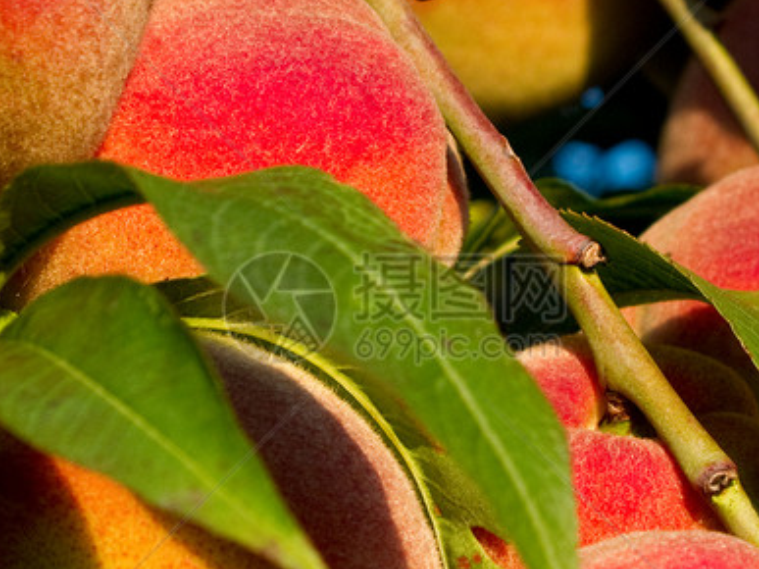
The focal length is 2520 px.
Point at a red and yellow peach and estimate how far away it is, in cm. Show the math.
Location: (263, 116)
Endpoints: (24, 273), (420, 81)
Size in pixels = √((420 − 24)² + (273 − 81)²) = 440 px
Physical size ≈ 6.3 cm
Depth = focal length × physical size / size in pixels = 2520 × 6.3 / 440 = 36.1 cm
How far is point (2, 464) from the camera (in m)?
0.33
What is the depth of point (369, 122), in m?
0.36
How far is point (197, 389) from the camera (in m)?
0.28
